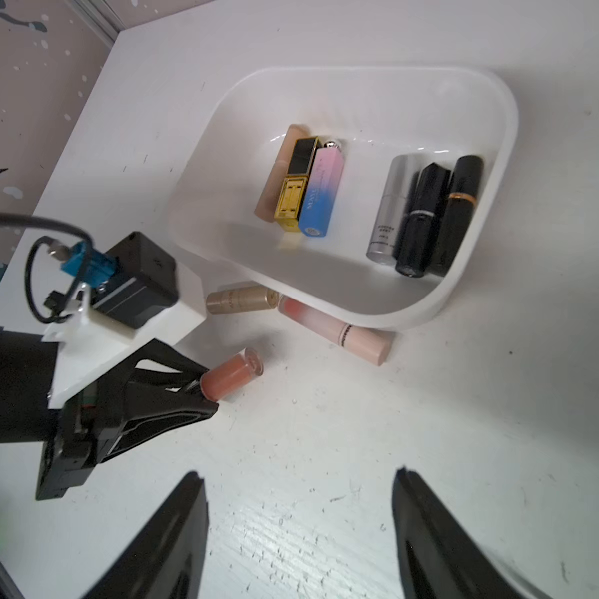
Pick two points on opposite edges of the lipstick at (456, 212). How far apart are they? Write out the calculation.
Actual span ≈ 8.3 cm
Edges: (437, 274), (475, 155)
Apparent span = √((475 − 437)² + (274 − 155)²) = 125 px
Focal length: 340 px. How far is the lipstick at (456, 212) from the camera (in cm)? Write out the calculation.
Depth = focal length × actual span ÷ apparent span = 340 × 8.3 ÷ 125 = 22.6 cm
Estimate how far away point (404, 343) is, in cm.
23.4
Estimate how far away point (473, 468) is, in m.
0.197
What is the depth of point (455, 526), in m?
0.072
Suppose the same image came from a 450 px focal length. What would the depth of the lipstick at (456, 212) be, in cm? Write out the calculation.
Depth = focal length × actual span ÷ apparent span = 450 × 8.3 ÷ 125 = 29.9 cm
